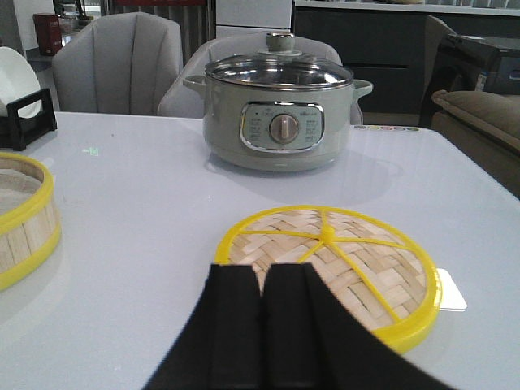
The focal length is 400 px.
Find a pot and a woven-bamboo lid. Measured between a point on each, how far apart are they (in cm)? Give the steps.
Pot: pixel (279, 101), depth ≈ 54.9 cm
Woven-bamboo lid: pixel (378, 272), depth ≈ 36.2 cm
Gap in the image plane ≈ 20.9 cm
Depth gap = 54.9 - 36.2 = 18.7 cm
Total distance = √(gap in the image plane² + depth gap²) = √(20.9² + 18.7²) = 28.0 cm
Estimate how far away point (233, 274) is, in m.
0.107
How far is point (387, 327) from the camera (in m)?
0.317
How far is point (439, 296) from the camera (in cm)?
35.5
